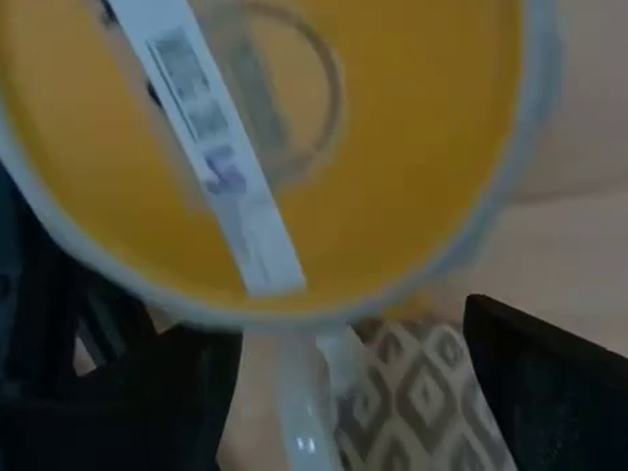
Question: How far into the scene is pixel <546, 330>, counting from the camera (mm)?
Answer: around 83 mm

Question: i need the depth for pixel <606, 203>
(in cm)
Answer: around 15.1 cm

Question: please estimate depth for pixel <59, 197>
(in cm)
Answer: around 5.9 cm

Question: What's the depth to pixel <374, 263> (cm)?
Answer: around 6.0 cm

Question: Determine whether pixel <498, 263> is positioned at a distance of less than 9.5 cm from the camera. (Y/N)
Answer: N

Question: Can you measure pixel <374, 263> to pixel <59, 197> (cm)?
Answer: around 4.3 cm

